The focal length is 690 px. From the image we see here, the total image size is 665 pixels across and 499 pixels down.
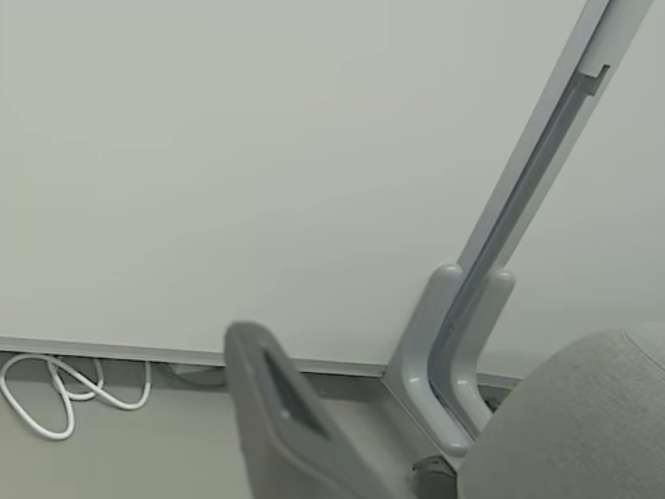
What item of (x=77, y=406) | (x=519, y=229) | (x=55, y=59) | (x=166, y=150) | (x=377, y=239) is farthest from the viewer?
(x=519, y=229)

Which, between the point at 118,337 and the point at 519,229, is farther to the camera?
the point at 519,229

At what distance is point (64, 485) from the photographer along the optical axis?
67.6cm

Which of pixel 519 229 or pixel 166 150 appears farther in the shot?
pixel 519 229

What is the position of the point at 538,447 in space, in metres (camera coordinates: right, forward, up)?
(0.171, 0.652, -0.172)

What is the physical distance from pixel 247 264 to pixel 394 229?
0.18 meters

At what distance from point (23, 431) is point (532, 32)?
70.2 centimetres

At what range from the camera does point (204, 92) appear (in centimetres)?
69.5

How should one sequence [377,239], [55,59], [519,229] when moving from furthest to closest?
1. [519,229]
2. [377,239]
3. [55,59]

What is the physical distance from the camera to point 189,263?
0.79m

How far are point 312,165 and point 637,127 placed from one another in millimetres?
394

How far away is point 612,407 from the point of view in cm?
61.0

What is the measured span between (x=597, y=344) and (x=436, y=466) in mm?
305

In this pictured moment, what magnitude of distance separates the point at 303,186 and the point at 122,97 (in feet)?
0.76

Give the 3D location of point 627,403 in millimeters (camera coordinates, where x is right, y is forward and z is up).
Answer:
(220, 606, -121)

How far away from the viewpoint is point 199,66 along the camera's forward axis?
680mm

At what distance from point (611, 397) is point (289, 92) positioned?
1.305ft

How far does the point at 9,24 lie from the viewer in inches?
23.02

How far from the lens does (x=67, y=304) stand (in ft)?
2.44

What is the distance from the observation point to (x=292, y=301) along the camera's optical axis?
87.0 cm

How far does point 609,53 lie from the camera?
0.87 meters

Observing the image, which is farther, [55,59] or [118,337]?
[118,337]

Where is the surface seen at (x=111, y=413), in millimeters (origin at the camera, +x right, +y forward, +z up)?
(-265, 803, -202)
